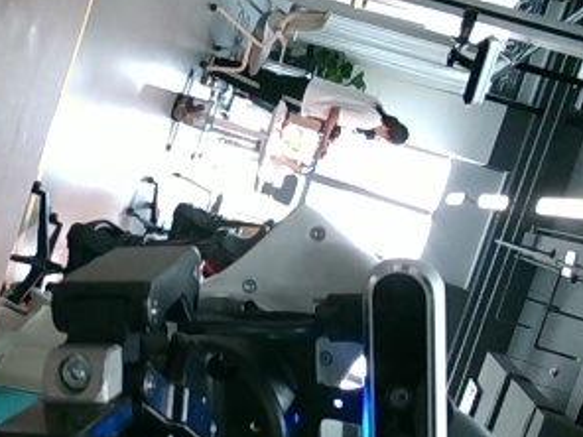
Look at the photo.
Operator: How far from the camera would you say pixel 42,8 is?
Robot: approximately 48 inches
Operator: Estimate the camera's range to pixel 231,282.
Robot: approximately 15 inches
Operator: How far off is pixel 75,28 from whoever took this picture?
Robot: approximately 54 inches
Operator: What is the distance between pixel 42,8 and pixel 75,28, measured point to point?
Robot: approximately 6 inches
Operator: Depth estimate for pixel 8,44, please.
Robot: approximately 45 inches
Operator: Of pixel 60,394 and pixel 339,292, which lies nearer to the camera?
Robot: pixel 60,394
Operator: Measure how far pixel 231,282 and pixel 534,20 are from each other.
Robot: approximately 43 inches
